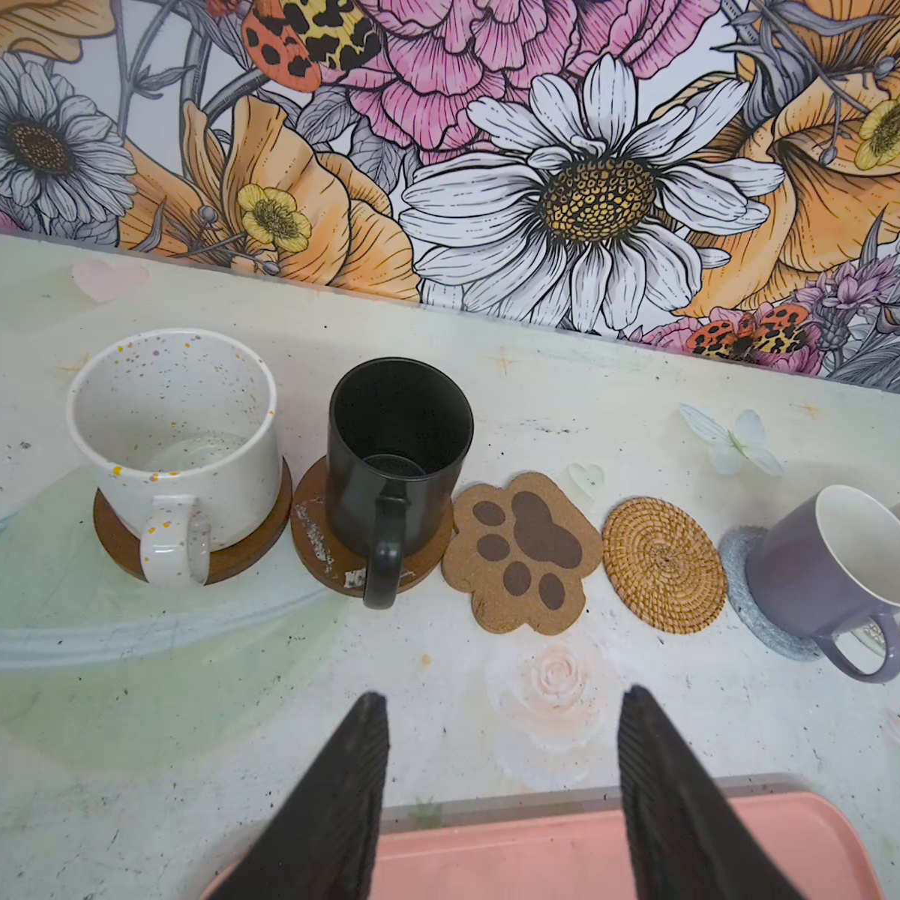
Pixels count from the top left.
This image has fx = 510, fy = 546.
> how much to nudge the hand left or right for the grey-blue coaster at (x=742, y=538)
A) 21.2 centimeters right
B) 21.2 centimeters left
A) 21.2 centimeters right
> Need depth of the grey-blue coaster at (x=742, y=538) from the camera.
A) 84.7 centimeters
B) 44.3 centimeters
C) 162.1 centimeters
D) 23.2 centimeters
B) 44.3 centimeters
> Is 10 centimeters more than the distance from the fingertips to the black cup at (x=401, y=417)?
A) Yes
B) No
B) No
> Would you say the paw-print coaster at (x=521, y=554) is left or right of the gripper?
A) right
B) left
A) right
> Compute the distance along the gripper's forward axis from the finger tips to the lavender cup at (x=836, y=564).
A) 59.4 centimeters
B) 34.6 centimeters
C) 20.2 centimeters
D) 11.8 centimeters
C) 20.2 centimeters
> The lavender cup at (x=836, y=564): left or right of the hand?
A) left
B) right
B) right
> How far past the fingertips, in the pointing direction, is the paw-print coaster at (x=521, y=554)?
A) 23.2 centimeters
B) 16.1 centimeters
C) 11.2 centimeters
A) 23.2 centimeters
